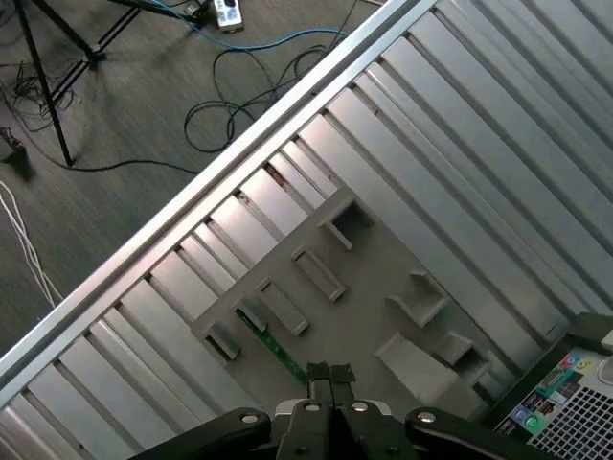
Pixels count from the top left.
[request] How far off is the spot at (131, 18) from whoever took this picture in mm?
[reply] 1118
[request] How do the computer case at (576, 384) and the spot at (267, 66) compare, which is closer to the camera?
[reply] computer case at (576, 384)
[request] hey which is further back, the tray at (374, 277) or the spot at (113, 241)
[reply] spot at (113, 241)
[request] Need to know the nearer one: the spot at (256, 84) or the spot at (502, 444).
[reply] spot at (502, 444)
